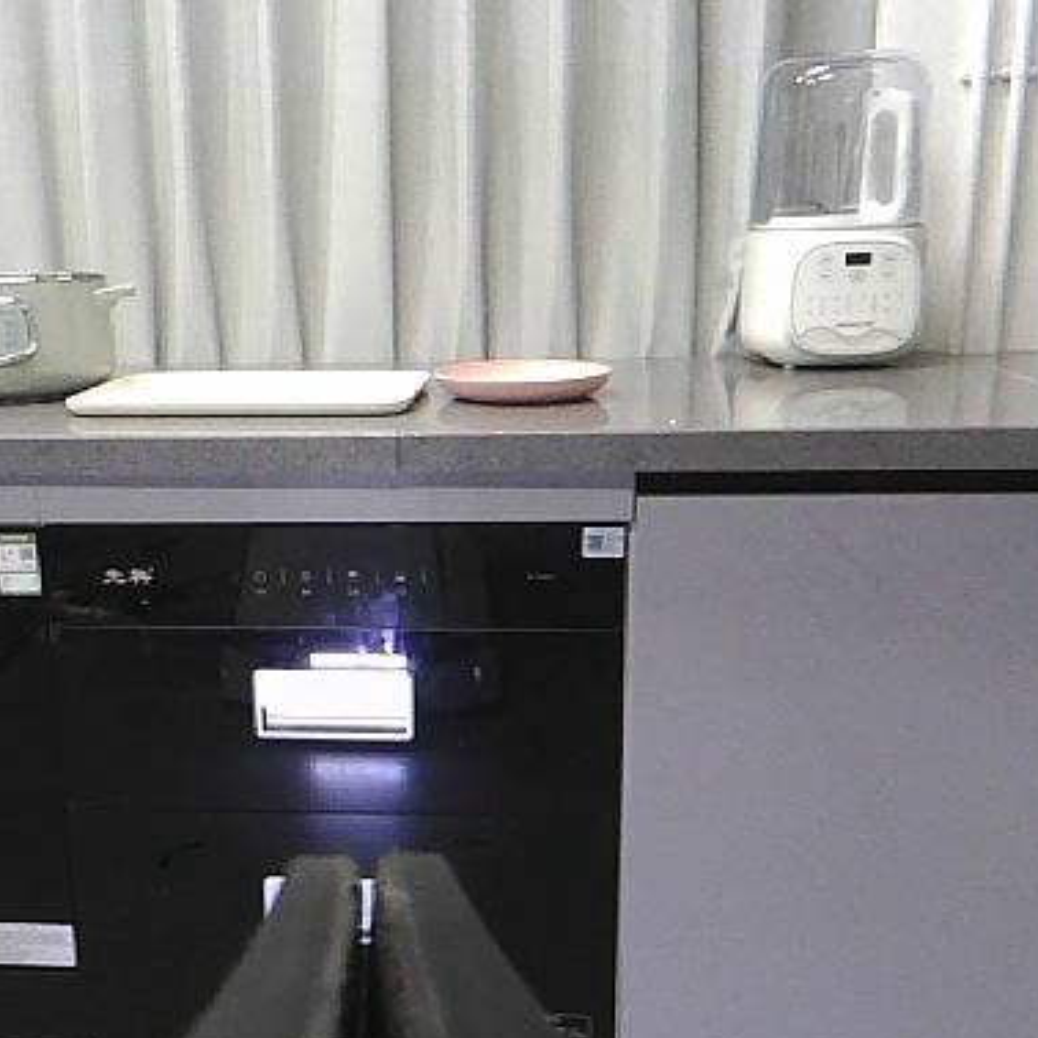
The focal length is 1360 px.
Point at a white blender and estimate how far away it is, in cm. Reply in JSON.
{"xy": [836, 218], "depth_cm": 164.4}
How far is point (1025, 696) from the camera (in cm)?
132.8
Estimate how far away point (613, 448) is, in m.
1.286
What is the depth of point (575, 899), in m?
1.450
